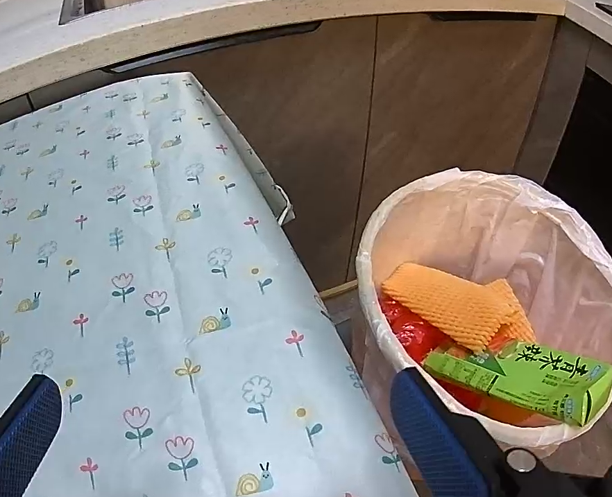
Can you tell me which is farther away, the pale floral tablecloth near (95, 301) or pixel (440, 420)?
The pale floral tablecloth near (95, 301).
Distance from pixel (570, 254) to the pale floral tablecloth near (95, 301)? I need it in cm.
40.5 centimeters.
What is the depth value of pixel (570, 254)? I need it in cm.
35.2 centimeters.
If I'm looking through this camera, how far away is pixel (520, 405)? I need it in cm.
25.7 centimeters.
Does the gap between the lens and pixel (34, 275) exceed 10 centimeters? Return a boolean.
True
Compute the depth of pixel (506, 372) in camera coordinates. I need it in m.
0.286 meters.
